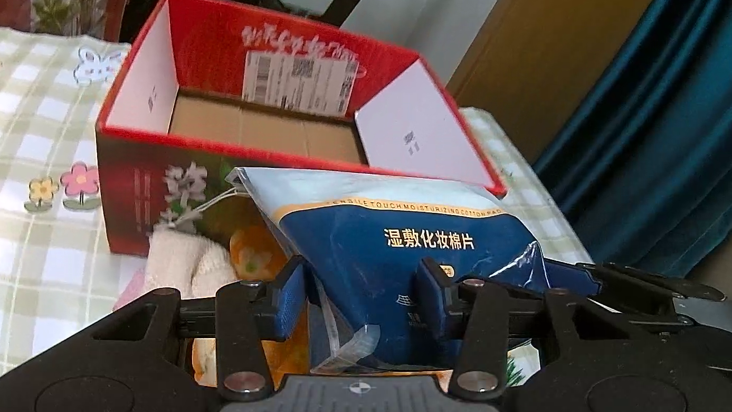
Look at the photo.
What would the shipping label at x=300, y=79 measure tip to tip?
Around 0.130 meters
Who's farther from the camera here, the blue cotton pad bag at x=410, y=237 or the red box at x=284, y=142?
The red box
